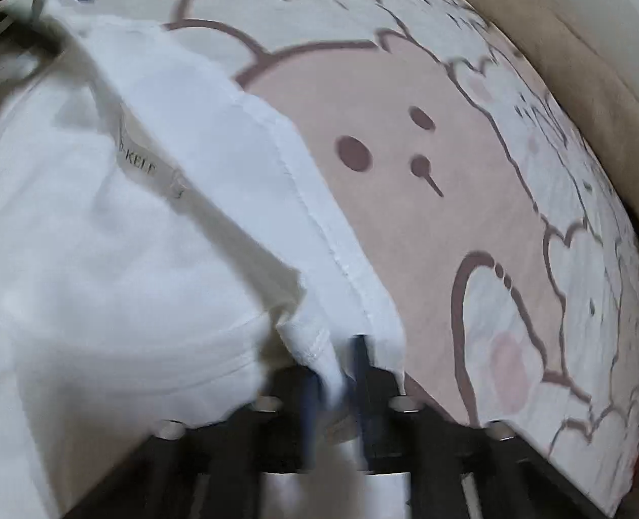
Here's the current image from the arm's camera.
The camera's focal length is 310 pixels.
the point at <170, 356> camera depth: 0.11 m
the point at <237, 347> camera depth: 0.12 m
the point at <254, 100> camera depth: 0.16 m
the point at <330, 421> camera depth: 0.13 m
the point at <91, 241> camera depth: 0.11 m
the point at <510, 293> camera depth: 0.21 m
